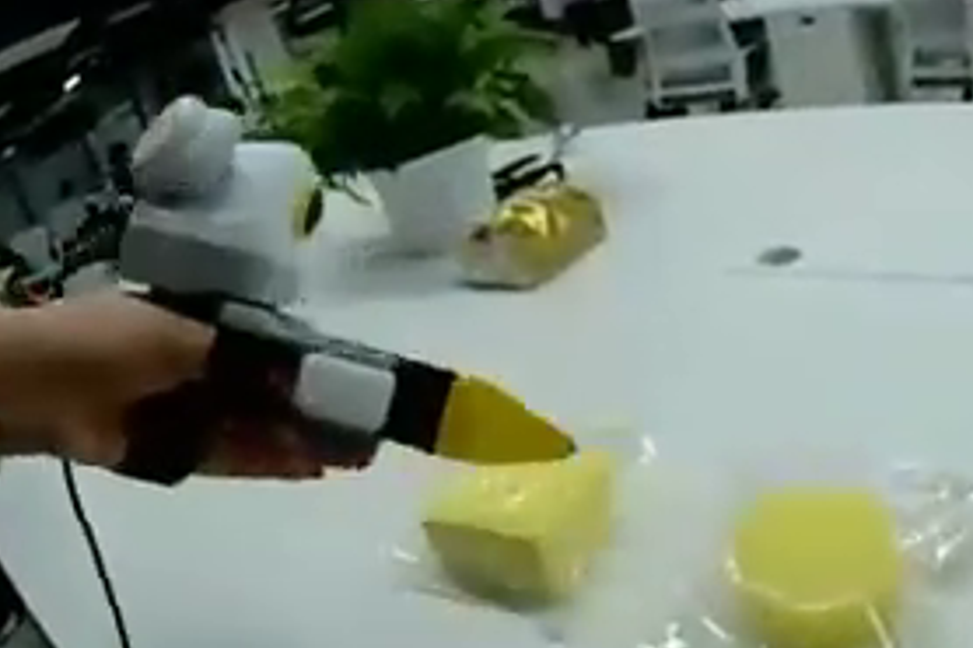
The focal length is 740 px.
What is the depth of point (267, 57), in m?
4.996
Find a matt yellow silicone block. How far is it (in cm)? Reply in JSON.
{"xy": [516, 534], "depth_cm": 35.3}
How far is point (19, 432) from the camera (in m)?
0.215
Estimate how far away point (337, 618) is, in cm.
39.4
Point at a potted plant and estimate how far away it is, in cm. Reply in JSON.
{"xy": [407, 96], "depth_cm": 74.8}
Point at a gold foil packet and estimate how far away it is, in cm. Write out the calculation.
Pixel: (537, 232)
Endpoints: (476, 282), (588, 192)
Span in the image = √((588 - 476)² + (282 - 192)²) = 144 px
True span ≈ 15.2 cm
Depth = focal length × true span / span in the image = 740 × 15.2 / 144 = 78.1 cm
